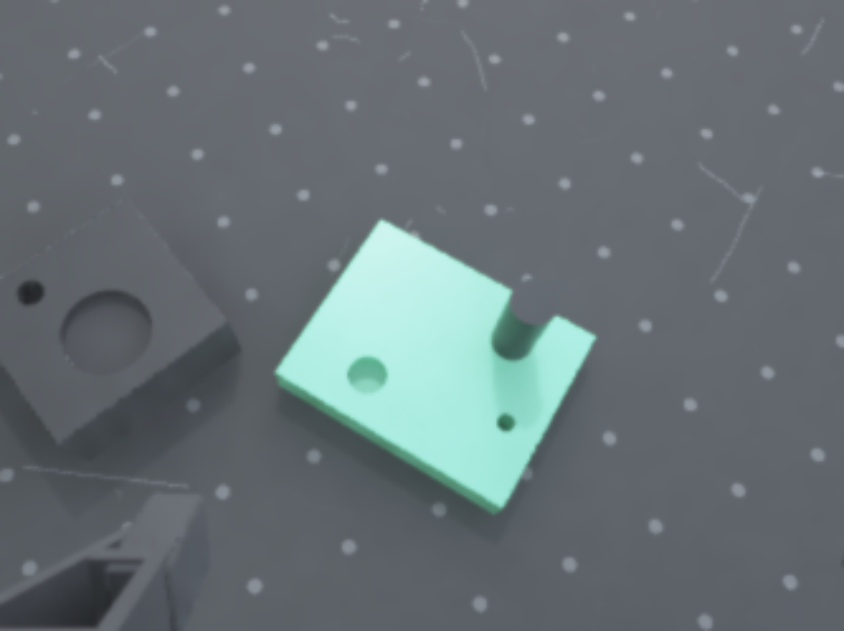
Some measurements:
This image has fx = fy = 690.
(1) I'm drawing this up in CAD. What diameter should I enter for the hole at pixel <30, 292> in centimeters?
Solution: 1.1
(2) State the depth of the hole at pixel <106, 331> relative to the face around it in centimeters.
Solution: 0.5
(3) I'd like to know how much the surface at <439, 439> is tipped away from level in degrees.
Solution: 0
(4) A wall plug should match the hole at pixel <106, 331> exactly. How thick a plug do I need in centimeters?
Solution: 3.4
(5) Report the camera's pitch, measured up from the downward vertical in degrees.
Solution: 24
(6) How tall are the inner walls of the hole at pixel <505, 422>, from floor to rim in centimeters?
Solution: 1.4
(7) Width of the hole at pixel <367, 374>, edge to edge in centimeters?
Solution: 1.6
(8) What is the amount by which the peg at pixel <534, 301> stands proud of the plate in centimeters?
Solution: 3.8
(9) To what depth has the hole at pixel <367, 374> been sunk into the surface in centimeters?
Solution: 0.9
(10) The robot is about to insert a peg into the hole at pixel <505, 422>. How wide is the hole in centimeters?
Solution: 0.7
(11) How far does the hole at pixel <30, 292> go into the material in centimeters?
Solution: 0.8
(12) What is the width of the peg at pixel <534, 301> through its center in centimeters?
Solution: 1.8
